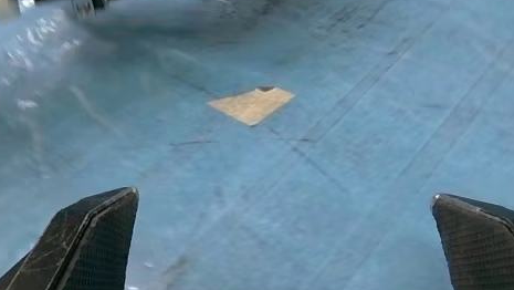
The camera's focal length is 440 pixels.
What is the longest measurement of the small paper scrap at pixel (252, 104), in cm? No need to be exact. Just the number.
3
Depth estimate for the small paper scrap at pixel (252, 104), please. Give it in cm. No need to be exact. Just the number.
18
